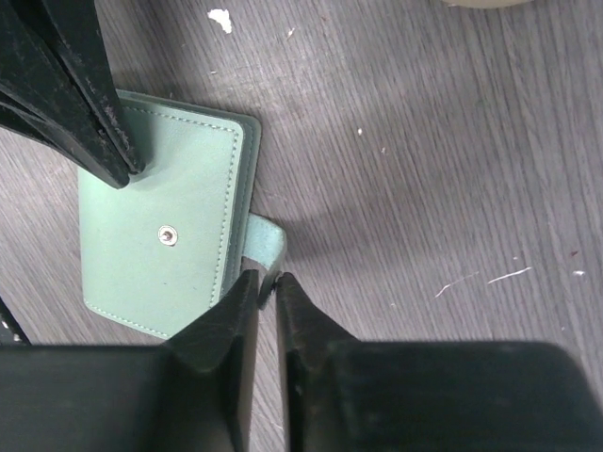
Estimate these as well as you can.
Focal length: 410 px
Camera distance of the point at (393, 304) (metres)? about 0.186m
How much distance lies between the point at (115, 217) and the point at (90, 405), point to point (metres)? about 0.153m
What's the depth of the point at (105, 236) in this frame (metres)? about 0.172m
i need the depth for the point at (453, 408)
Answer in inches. about 1.2in
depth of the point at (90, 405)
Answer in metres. about 0.030m
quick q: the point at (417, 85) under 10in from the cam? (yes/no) yes
